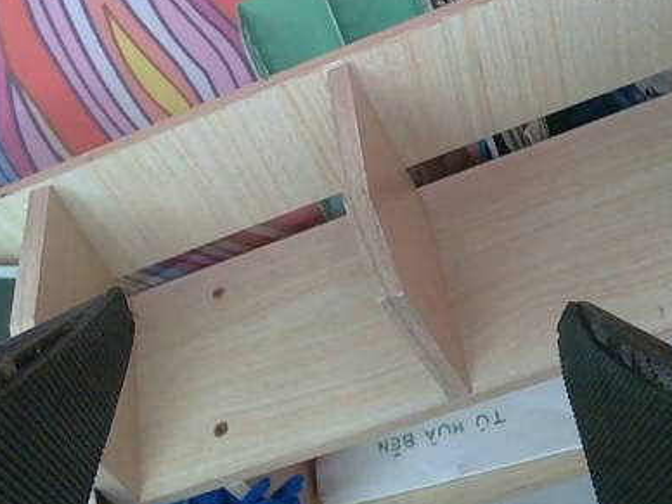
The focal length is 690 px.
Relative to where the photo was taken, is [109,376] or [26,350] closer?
[26,350]

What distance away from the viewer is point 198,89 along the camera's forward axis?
2.324 ft

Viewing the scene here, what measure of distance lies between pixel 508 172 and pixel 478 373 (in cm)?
13.5

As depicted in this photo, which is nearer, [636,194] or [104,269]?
[636,194]

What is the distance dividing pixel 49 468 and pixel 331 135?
28.3 cm

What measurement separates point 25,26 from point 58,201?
0.335 meters

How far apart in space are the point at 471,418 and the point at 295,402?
136mm

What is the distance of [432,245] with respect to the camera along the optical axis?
1.261 feet

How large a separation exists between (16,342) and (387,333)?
0.267 meters

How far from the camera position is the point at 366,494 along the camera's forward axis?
0.442 m

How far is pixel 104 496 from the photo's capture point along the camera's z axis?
35.1 cm

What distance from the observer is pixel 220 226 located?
412 millimetres

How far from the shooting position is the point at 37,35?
0.632 m

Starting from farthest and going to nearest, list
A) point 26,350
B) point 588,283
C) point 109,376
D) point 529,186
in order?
1. point 529,186
2. point 588,283
3. point 109,376
4. point 26,350

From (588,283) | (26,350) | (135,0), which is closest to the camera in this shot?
(26,350)

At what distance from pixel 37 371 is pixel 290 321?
0.948ft

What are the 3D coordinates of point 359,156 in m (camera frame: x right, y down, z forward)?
(0.010, -0.041, 0.294)

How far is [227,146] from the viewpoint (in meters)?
0.370

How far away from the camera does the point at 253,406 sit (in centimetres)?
36.8

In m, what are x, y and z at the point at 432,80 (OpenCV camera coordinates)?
(0.051, -0.090, 0.356)

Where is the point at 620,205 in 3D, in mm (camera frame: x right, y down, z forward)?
(153, -25, 363)

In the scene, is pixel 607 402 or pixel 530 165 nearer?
pixel 607 402

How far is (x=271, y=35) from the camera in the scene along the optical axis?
0.658 m
